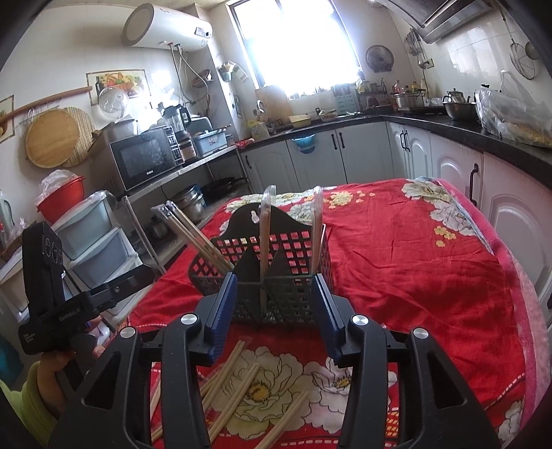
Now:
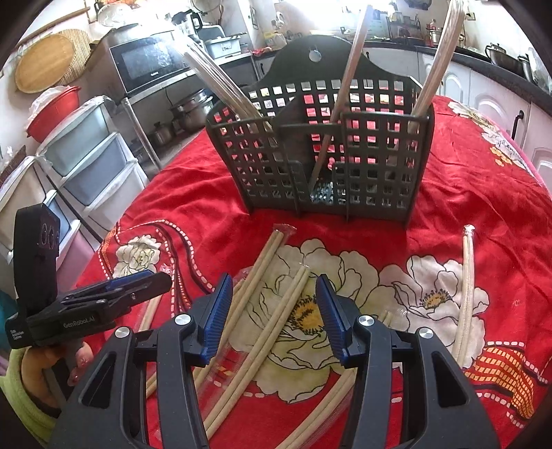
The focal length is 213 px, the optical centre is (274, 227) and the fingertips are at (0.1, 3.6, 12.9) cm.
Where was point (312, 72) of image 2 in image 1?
[255, 229]
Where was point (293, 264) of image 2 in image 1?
[250, 361]
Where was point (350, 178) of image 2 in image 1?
[281, 309]
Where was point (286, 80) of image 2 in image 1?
[239, 235]
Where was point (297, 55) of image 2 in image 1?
[244, 218]
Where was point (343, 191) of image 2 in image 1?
[281, 316]
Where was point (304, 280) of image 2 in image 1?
[255, 371]
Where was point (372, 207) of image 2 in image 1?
[302, 323]
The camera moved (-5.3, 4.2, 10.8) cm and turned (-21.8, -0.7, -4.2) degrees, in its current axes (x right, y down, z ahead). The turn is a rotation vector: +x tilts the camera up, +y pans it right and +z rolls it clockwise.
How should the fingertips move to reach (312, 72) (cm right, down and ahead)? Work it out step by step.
Match in image 1: (255, 229)
Lens distortion: too large to triangulate
Estimated depth ≈ 15.8 cm
Right of the camera ≈ 3.6 cm
Down from the camera ≈ -14.5 cm
From the fingertips = (right, down, depth) - fingertips = (3.6, -14.5, 15.8) - (0.1, 3.6, 12.9) = (3.5, -18.1, 2.9) cm
Between the fingers? no
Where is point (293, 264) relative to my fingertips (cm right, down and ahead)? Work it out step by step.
Match in image 1: (250, 361)
Lens distortion: too large to triangulate
Estimated depth ≈ 17.4 cm
Right of the camera = (x - centre x) · depth / focal length = (293 - 274) · 17.4 / 213 = 1.6 cm
Down from the camera = (y - centre y) · depth / focal length = (264 - 227) · 17.4 / 213 = 3.0 cm
From the fingertips = (right, down, depth) - fingertips = (1.6, 3.0, 17.4) - (0.1, 3.6, 12.9) = (1.5, -0.6, 4.5) cm
Between the fingers? no
